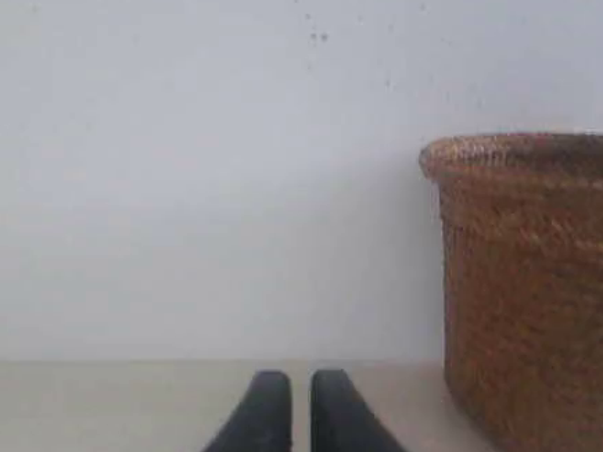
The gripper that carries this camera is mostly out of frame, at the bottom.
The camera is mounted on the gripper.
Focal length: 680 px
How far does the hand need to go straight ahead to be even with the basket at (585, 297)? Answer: 12.9 inches
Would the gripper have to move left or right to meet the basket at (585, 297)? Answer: right
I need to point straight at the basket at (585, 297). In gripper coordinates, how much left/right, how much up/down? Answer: right: 7.4 inches / down: 4.5 inches
